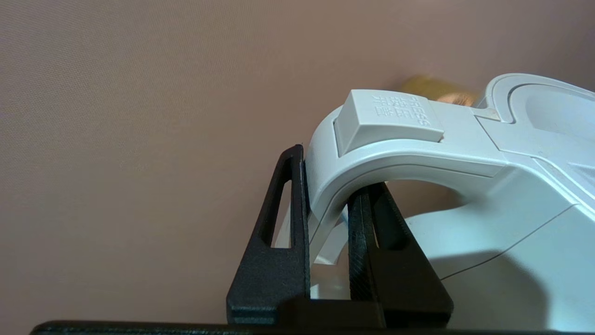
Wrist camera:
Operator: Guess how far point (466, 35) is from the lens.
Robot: Estimated at 0.358 metres.
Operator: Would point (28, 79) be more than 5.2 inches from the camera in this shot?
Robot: yes
